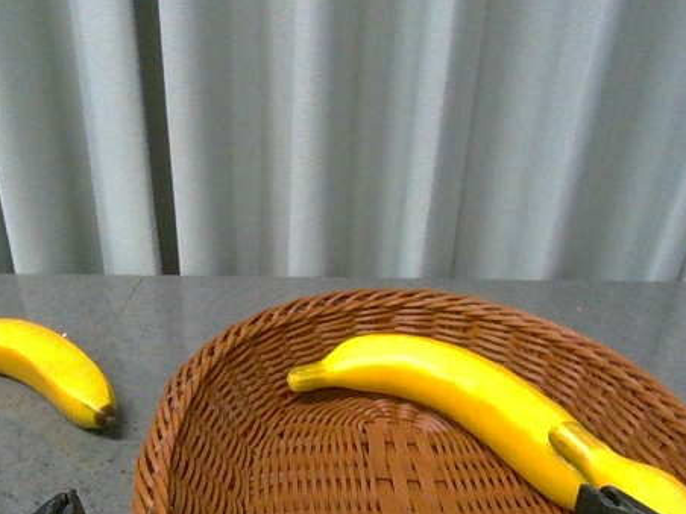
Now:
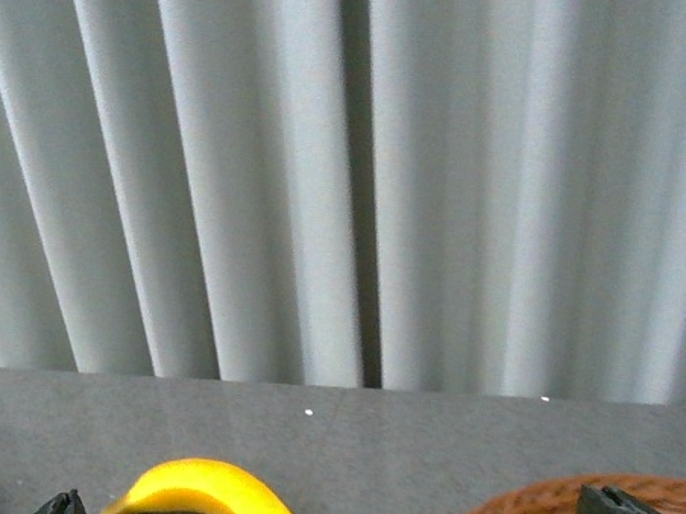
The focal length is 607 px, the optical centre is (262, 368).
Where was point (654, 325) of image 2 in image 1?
[410, 216]
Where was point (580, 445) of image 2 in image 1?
hidden
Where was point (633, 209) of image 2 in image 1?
[389, 111]
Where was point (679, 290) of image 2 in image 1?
[426, 182]
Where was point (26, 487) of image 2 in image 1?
out of view
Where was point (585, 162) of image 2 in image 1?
[348, 62]
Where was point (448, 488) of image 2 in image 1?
hidden
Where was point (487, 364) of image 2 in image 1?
[276, 257]
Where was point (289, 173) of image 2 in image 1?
[79, 59]
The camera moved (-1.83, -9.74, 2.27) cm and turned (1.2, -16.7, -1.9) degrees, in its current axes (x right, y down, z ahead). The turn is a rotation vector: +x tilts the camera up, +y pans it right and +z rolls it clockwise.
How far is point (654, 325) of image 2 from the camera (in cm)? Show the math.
Same point in image 1: (410, 216)
Lens distortion: small
With the camera's turn undone = (410, 216) rotated by (-1.2, 16.7, 1.9) degrees = (622, 220)
Parallax in y = 220 - 325 = -105 px
Pixels from centre = 220 - 368 = -148 px
Depth = (focal length * move down - pixels from centre * move ahead) / parallax = (607 * (-9.74) - (-148) * 2.27) / (-105) = (-5912.18 - (-335.96)) / (-105) = -5576.22 / (-105) = 53.1 cm
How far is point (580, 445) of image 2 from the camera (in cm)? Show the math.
Same point in image 1: hidden, so can't triangulate
Depth by eye ≈ 45.2 cm
